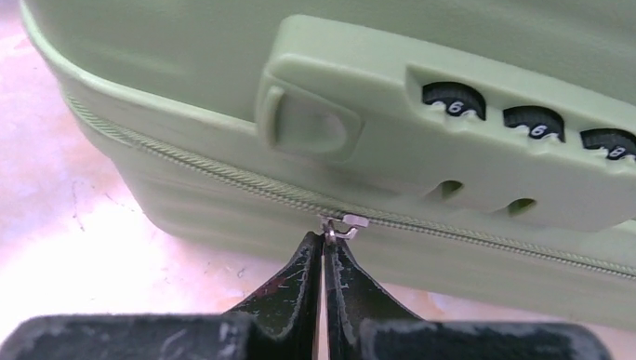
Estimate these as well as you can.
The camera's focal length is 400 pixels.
Operator: Please tell me the depth of pixel (298,302) as seen from the camera.
Robot: About 83 mm.
Operator: Report the depth value at pixel (125,174).
Robot: About 136 mm.
Operator: How far is pixel (118,287) from me, looking through this camera?
Robot: About 213 mm.
Operator: Would you say pixel (460,249) is behind pixel (114,51), depth-wise, from the camera's view? True or false?
Robot: True.
Operator: In three-dimensional space, how far apart are pixel (298,302) and pixel (118,287)?
Robot: About 167 mm.
